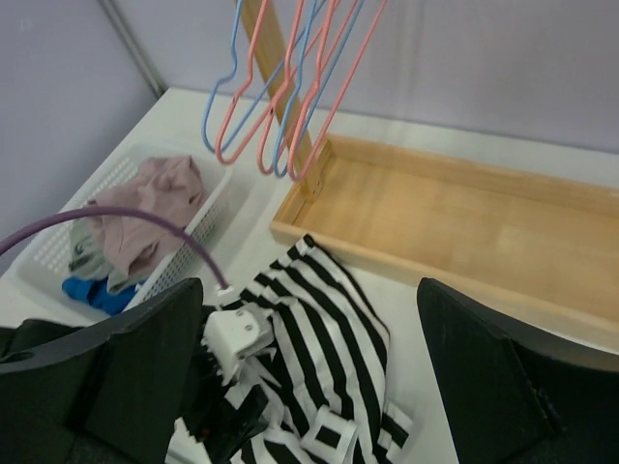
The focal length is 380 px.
Tell me if the surface at 150,115 is beyond 45 cm from the camera. Answer yes or no. Answer: Yes.
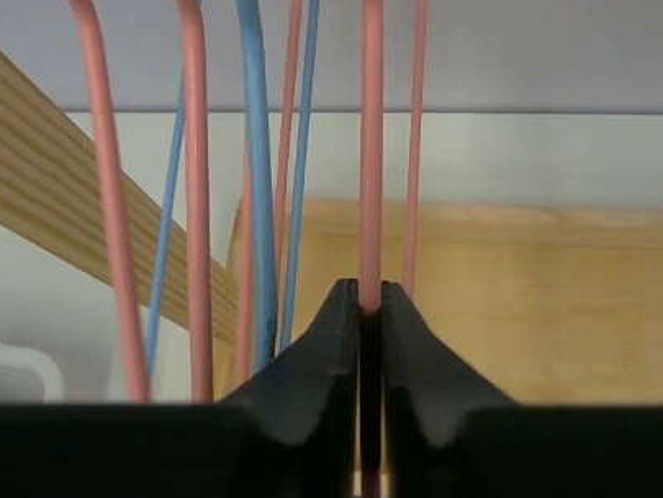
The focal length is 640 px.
Tell me if the surface at 303,280 is beyond 20 cm from the camera. Answer yes or no. Answer: Yes.
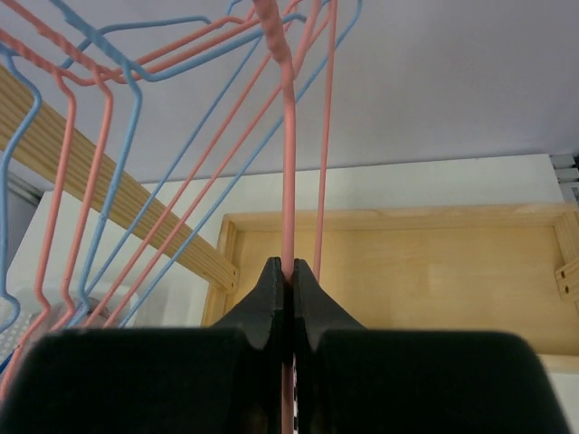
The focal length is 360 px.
Tell me if the surface at 388,302 is beyond 30 cm from the camera. Answer yes or no. Answer: Yes.
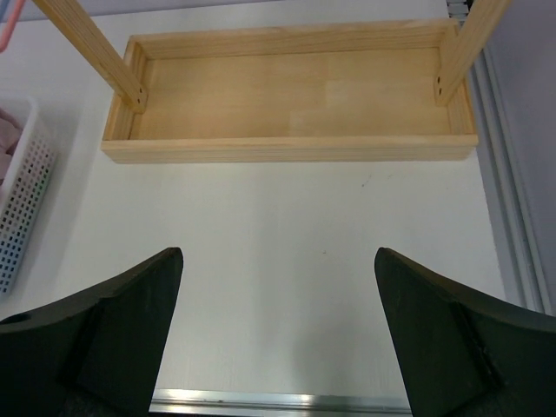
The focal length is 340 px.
Tell me if the surface at 273,271 is beyond 40 cm from the camera. Answer yes or no. Answer: Yes.
